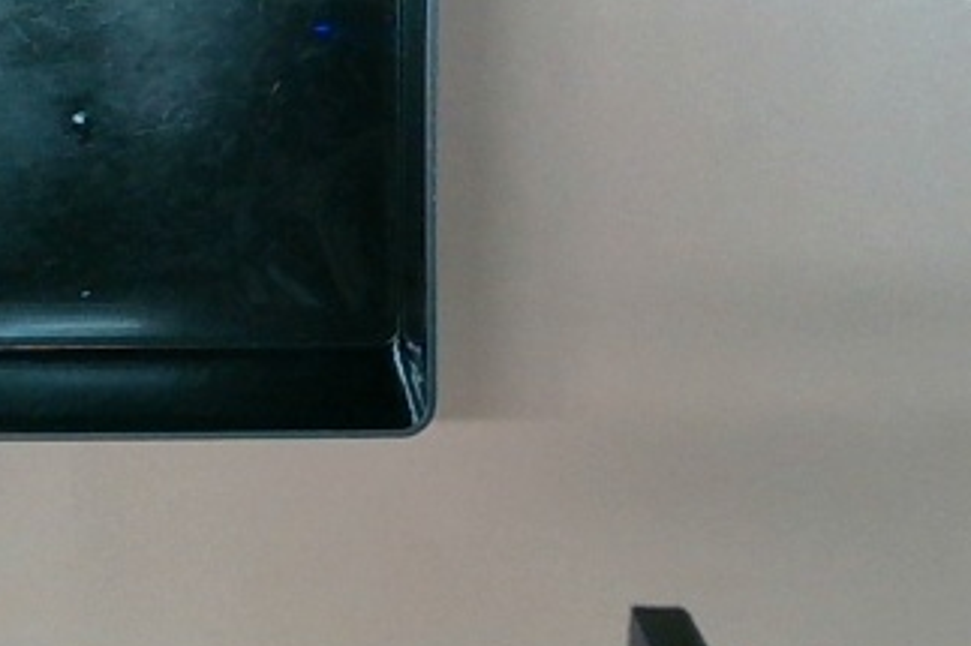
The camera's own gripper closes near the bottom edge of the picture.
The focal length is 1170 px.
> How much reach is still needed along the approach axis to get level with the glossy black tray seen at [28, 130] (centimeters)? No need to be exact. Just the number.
39
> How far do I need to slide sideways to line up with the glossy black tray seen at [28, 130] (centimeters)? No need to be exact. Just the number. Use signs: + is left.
15
